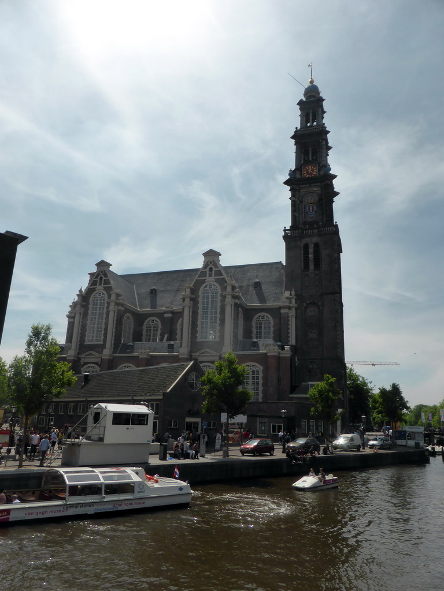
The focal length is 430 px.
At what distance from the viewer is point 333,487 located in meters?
28.5

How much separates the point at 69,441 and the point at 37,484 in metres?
5.67

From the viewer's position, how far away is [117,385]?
1594 inches

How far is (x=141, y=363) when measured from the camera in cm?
5859

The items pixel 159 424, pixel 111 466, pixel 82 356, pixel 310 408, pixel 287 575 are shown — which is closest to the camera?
pixel 287 575

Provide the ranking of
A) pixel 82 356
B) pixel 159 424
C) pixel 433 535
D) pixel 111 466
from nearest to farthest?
1. pixel 433 535
2. pixel 111 466
3. pixel 159 424
4. pixel 82 356

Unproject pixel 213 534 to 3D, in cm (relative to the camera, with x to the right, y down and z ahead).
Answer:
(-33, 936, 1689)

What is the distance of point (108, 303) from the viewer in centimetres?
6450

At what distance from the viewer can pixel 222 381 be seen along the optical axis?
1379 inches

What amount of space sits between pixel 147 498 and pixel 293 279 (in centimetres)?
4759

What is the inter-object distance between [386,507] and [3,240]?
76.3 ft

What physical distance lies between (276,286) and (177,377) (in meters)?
31.8

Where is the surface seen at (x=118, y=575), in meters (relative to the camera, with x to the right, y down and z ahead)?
(-3.02, 8.22, 12.66)

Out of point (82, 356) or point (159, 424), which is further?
point (82, 356)

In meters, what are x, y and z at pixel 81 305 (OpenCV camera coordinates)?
(-21.48, 1.54, 66.00)

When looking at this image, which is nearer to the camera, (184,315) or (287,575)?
(287,575)

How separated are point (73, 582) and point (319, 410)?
125 feet

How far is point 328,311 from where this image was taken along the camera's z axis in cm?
6106

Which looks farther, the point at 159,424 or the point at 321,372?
the point at 321,372

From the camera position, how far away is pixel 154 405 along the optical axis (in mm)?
36500

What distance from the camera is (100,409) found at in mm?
27250

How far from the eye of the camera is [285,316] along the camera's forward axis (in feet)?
201

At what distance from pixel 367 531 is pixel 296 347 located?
42.3m
